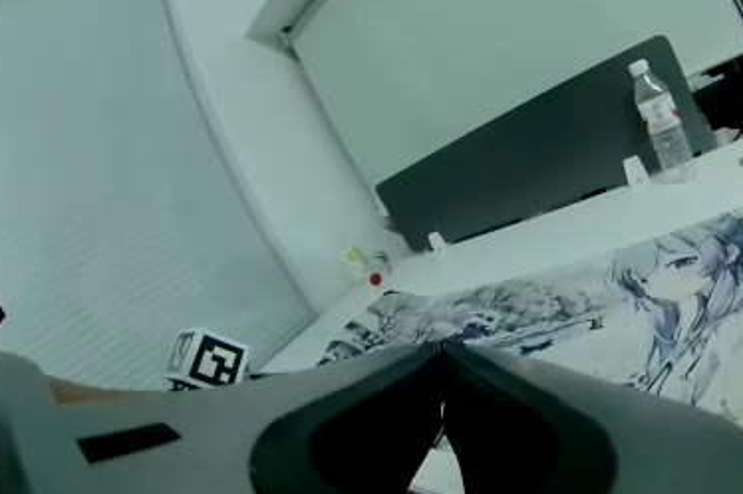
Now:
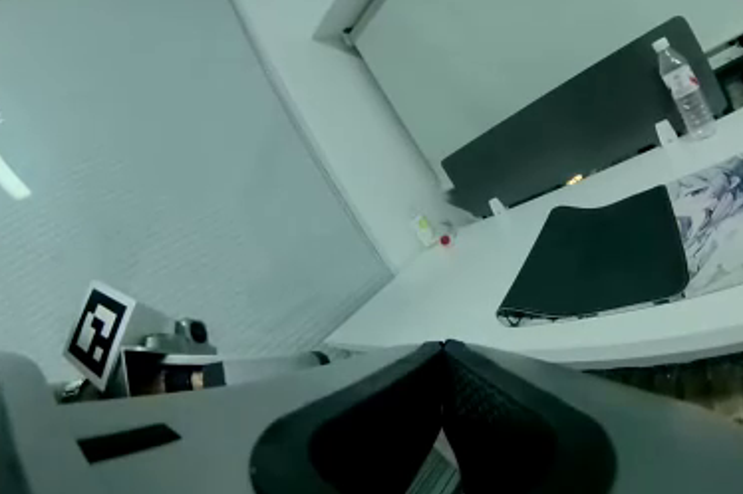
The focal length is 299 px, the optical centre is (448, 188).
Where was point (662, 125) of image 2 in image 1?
[631, 162]
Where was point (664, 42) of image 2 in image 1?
[643, 65]
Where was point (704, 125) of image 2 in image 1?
[681, 165]
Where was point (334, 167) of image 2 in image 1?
[255, 187]
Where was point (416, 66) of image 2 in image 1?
[357, 74]
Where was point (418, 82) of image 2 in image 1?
[359, 92]
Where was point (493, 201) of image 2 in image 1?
[434, 235]
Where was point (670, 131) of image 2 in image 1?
[640, 169]
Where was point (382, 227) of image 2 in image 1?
[308, 257]
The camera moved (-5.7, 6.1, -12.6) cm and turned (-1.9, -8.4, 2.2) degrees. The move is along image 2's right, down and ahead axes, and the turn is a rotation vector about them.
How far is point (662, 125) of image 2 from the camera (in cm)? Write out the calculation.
In image 1: (631, 162)
Lens distortion: too large to triangulate
Estimated depth ≈ 61.9 cm
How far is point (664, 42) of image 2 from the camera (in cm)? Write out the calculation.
In image 1: (643, 65)
Lens distortion: too large to triangulate
Estimated depth ≈ 50.9 cm
